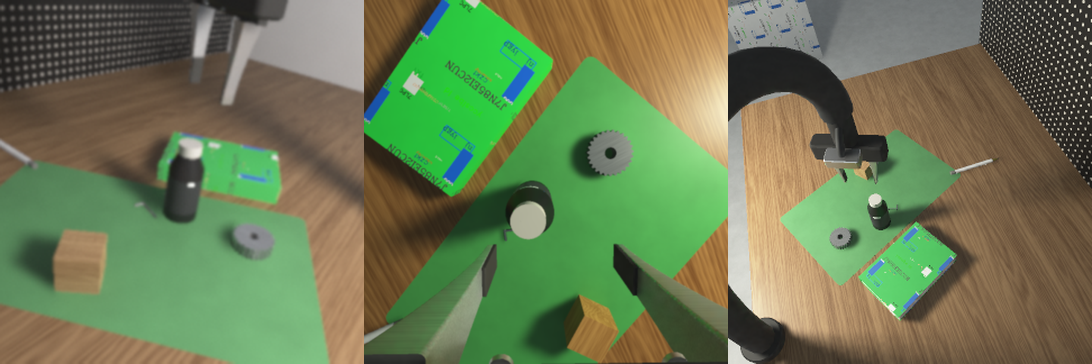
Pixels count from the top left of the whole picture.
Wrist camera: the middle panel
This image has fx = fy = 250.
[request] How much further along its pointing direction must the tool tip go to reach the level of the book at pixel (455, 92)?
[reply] The book at pixel (455, 92): 15 centimetres.
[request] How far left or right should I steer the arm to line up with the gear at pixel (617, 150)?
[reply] For the gear at pixel (617, 150): 8 centimetres to the right.
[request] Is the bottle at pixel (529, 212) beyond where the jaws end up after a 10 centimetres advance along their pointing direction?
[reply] no
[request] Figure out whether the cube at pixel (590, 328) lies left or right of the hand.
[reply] The cube at pixel (590, 328)? right.
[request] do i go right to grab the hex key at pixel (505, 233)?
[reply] no
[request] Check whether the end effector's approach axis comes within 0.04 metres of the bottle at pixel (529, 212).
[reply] yes
